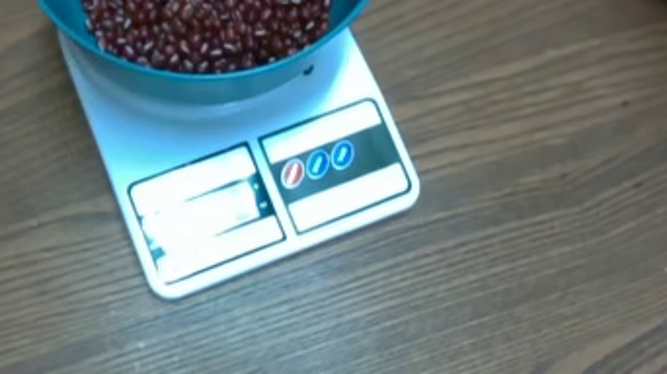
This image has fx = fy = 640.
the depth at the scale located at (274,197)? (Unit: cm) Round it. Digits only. 33
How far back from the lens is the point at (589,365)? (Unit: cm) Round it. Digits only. 35
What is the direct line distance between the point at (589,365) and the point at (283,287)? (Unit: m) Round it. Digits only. 0.16
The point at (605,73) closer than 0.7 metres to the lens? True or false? True
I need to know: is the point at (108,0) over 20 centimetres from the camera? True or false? True
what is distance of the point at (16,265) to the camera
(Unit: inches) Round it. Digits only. 12
